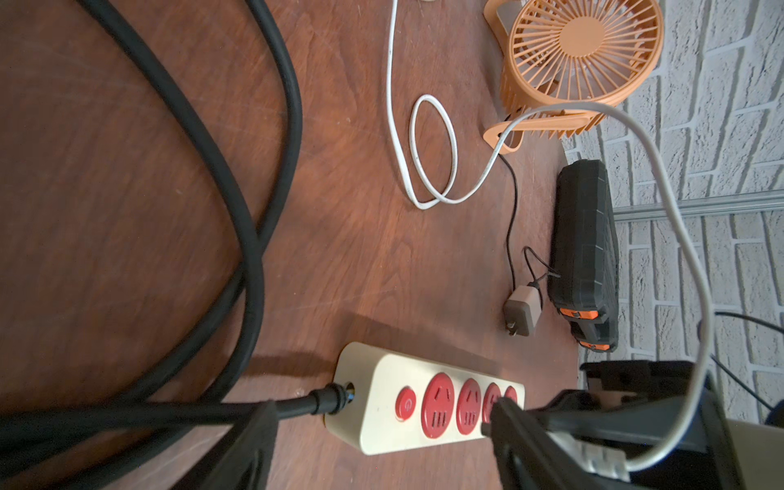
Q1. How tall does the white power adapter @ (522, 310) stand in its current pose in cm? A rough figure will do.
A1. ~3 cm

